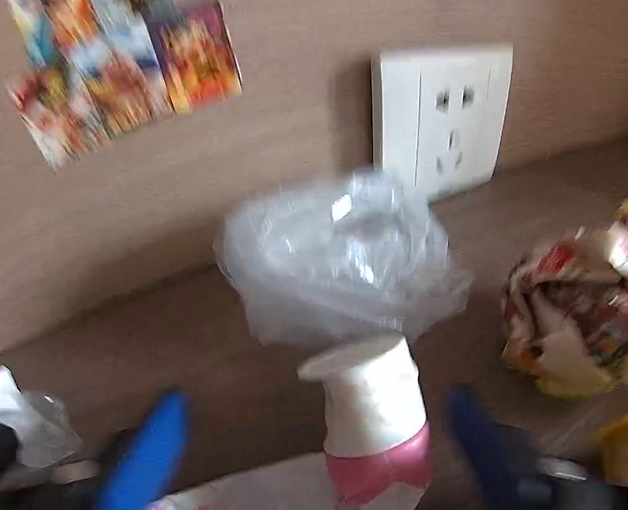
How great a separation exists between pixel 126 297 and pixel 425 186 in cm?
16.5

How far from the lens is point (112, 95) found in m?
0.121

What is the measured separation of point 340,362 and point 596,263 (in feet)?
0.280

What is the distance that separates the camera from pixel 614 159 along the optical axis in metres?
0.235

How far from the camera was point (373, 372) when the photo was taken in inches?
3.53

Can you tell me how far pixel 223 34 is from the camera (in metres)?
0.124

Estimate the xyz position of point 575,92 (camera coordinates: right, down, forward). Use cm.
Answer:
(17.9, -11.7, 20.6)

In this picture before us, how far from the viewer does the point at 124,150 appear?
0.136 metres

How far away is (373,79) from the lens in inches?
6.04

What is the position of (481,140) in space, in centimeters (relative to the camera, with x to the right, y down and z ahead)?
(9.1, -6.5, 19.3)

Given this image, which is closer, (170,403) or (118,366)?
(170,403)

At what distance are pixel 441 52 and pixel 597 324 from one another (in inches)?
5.20

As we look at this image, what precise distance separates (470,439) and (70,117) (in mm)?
168

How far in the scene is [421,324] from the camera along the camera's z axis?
5.52 inches

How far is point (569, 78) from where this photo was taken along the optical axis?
0.196 m

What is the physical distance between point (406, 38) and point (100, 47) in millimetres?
124

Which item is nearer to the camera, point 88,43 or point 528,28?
point 88,43

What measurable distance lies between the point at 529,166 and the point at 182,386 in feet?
0.803

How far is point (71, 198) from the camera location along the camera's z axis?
0.450 ft

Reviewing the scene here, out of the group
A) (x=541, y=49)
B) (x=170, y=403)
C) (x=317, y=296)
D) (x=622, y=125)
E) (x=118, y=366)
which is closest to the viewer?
(x=170, y=403)

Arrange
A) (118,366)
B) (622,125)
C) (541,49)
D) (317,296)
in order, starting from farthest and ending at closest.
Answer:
1. (622,125)
2. (541,49)
3. (118,366)
4. (317,296)

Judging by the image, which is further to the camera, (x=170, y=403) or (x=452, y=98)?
(x=452, y=98)

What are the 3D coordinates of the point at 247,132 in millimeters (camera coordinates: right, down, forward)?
(-28, -51, 154)
